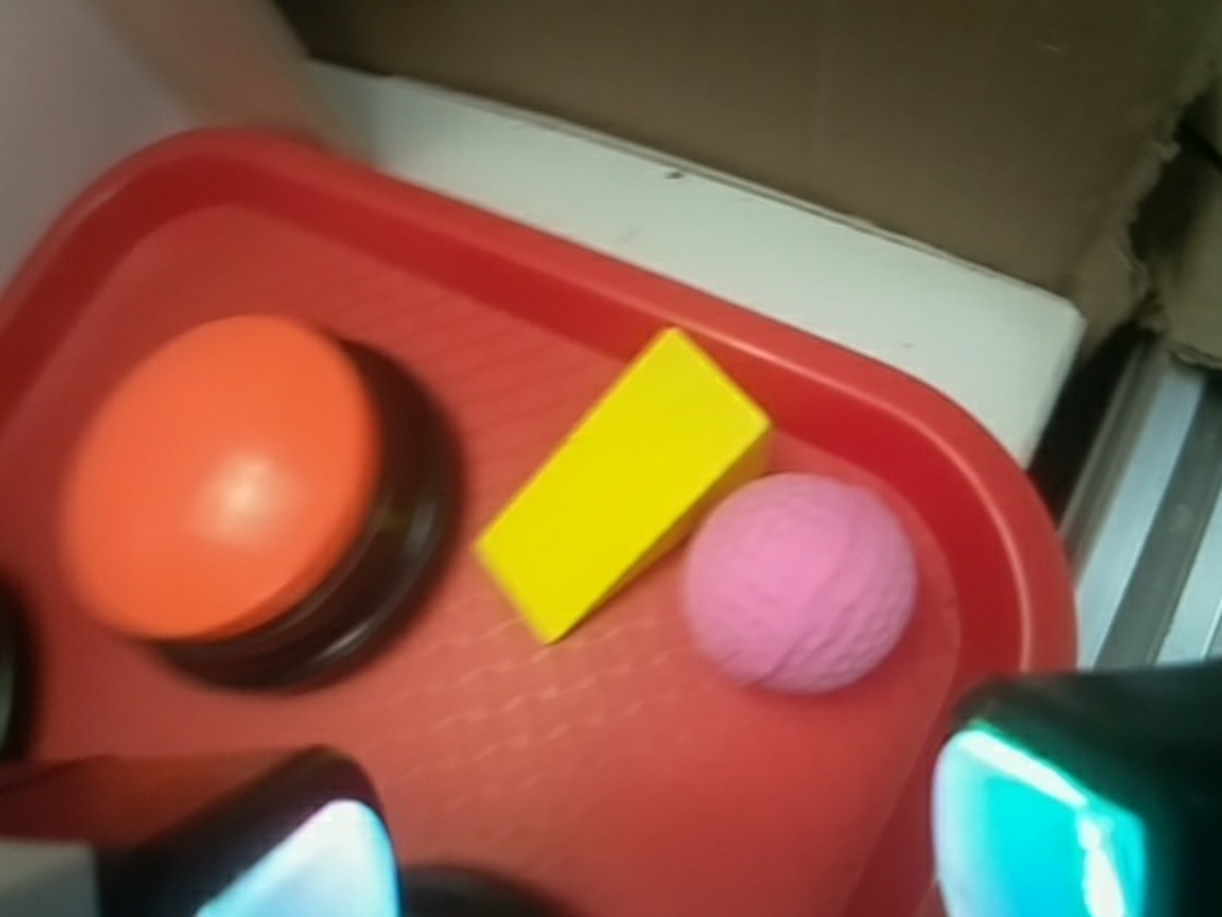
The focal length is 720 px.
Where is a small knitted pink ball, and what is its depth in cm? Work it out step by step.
Location: (801, 566)
Edges: (686, 582), (915, 582)
Size in pixels = 915 - 686 = 229 px
True size ≈ 3.8 cm
Depth = focal length × true size / size in pixels = 720 × 3.8 / 229 = 11.9 cm
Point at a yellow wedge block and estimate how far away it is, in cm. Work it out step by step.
Location: (671, 437)
Edges: (512, 601), (731, 382)
Size in pixels = √((731 - 512)² + (601 - 382)²) = 310 px
True size ≈ 6.4 cm
Depth = focal length × true size / size in pixels = 720 × 6.4 / 310 = 14.9 cm
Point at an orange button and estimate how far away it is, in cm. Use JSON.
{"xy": [225, 468], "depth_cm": 13.7}
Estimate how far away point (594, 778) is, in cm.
14.3
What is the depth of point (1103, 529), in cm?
13.8
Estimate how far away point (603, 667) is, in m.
0.150
